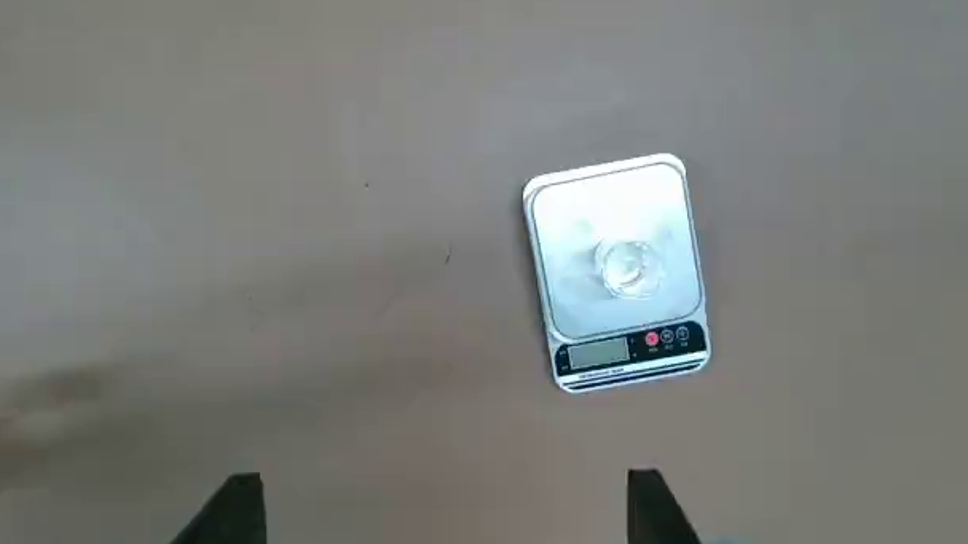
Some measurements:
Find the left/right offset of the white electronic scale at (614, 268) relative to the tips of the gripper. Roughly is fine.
12 centimetres right
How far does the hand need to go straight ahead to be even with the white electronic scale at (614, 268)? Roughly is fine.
40 centimetres
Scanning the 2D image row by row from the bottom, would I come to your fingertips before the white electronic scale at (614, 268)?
yes
